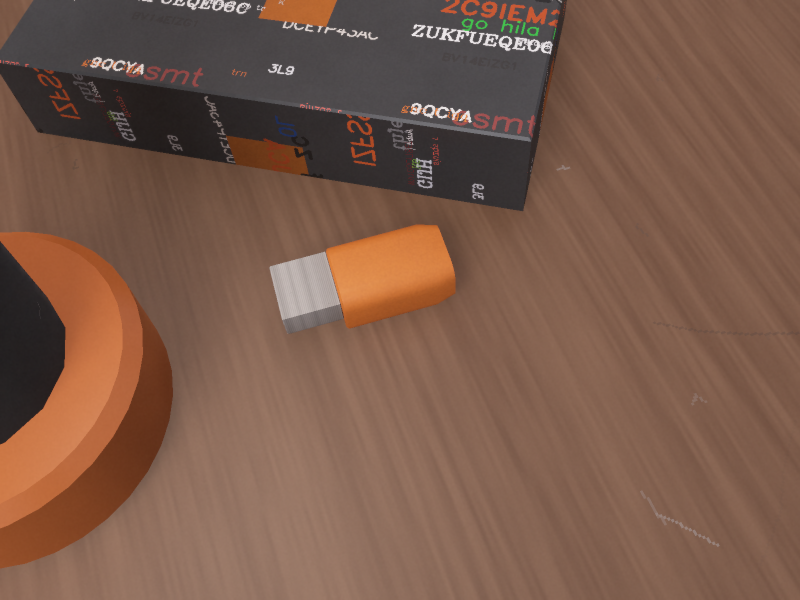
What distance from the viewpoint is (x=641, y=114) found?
290 millimetres

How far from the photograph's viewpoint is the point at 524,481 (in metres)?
0.227

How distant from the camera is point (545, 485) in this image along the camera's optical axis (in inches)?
8.90

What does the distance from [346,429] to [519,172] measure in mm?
94

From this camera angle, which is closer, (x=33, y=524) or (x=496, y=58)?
(x=33, y=524)

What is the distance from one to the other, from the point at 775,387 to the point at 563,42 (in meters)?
0.148

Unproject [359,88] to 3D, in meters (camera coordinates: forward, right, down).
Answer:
(0.255, -0.012, -0.065)

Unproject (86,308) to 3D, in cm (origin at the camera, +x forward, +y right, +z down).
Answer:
(22.2, -8.4, 0.2)

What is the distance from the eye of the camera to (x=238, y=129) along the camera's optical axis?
271mm

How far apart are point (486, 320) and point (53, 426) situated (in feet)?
0.407

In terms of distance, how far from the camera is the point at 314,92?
0.838ft

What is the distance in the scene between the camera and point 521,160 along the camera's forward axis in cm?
25.0

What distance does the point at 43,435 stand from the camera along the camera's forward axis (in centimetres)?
20.4

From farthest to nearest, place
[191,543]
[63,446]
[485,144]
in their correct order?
1. [485,144]
2. [191,543]
3. [63,446]

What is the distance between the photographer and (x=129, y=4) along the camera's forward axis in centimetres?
28.1

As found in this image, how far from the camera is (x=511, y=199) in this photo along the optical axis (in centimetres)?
26.7

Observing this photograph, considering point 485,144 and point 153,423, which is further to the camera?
point 485,144

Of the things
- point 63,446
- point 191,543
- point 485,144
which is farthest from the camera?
point 485,144

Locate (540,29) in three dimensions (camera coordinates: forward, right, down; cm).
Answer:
(26.3, 4.4, -8.6)

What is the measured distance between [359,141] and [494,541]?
126 mm

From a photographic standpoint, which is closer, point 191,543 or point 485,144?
point 191,543

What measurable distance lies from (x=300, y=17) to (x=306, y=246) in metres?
0.075
